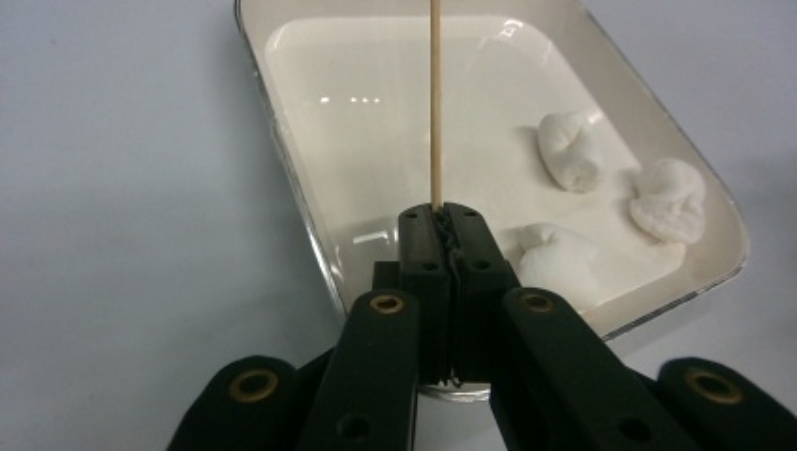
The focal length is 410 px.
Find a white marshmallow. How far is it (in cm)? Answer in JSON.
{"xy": [572, 155], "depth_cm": 14.3}
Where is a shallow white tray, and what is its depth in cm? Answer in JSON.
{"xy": [534, 62], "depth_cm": 18.1}
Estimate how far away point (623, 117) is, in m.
0.170
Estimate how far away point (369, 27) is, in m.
0.162
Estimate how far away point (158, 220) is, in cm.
10.8
